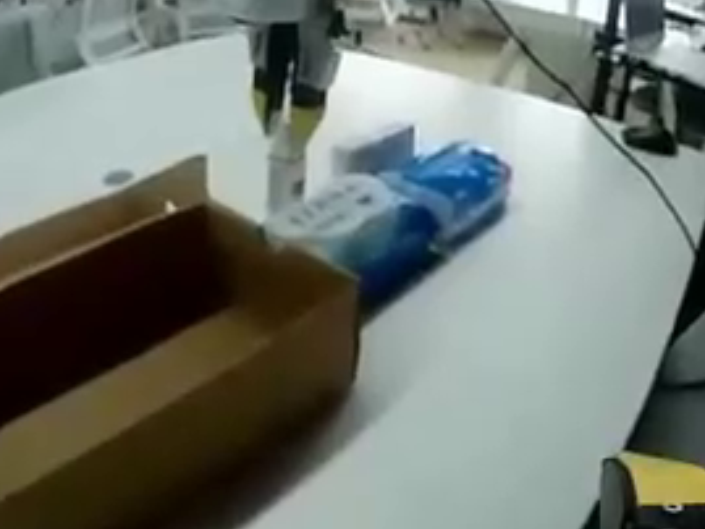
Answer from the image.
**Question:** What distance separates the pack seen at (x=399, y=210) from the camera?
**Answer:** It's roughly 46.3 cm from the lens.

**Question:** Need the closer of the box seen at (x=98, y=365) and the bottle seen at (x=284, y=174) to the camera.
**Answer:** The box.

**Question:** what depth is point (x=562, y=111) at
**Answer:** 91.0 cm.

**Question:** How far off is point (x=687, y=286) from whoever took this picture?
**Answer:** Maybe 50.6 cm.

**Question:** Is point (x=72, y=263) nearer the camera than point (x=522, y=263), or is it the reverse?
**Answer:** That's point (x=72, y=263).

